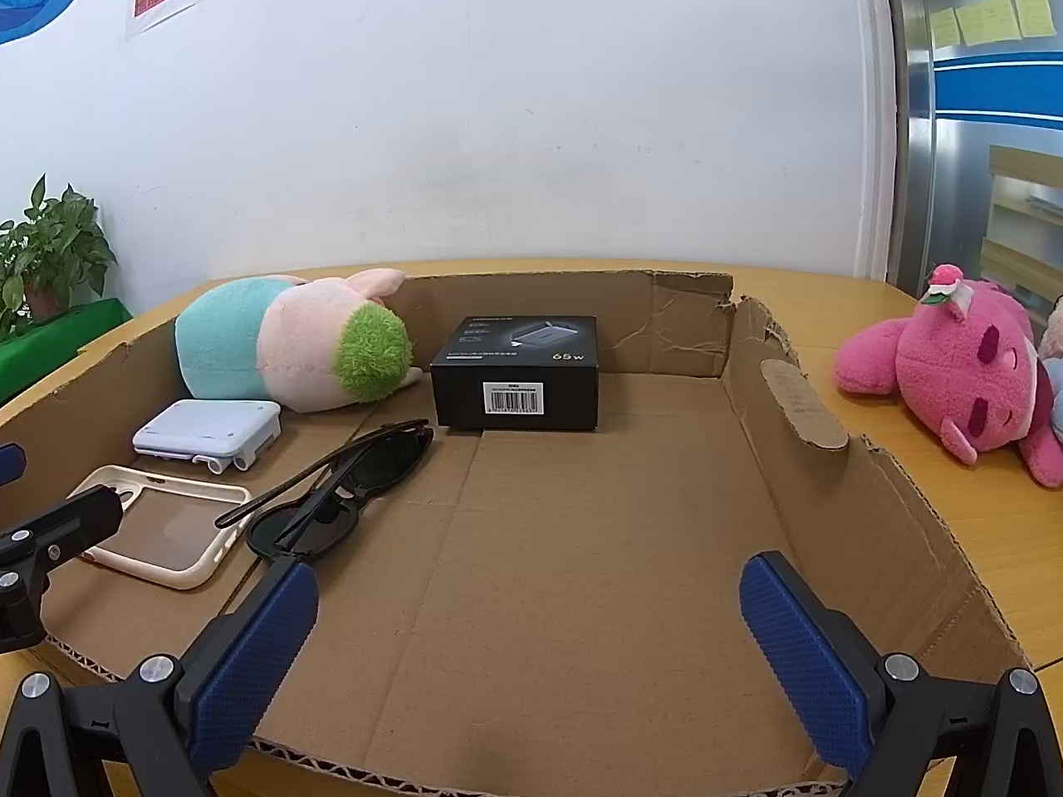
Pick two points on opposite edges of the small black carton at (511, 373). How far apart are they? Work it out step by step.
Real size ~ 9.8 cm
Edge pixels: (432, 373), (597, 373)
Size in the image = 597 - 432 = 165 px
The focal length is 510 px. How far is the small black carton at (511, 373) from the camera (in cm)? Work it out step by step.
Depth = focal length * real size / size in the image = 510 * 9.8 / 165 = 30.3 cm
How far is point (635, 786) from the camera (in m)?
0.123
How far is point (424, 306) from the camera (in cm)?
38.2
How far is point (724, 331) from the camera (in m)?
0.365
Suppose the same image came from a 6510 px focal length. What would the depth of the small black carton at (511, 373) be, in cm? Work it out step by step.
Depth = focal length * real size / size in the image = 6510 * 9.8 / 165 = 386.7 cm
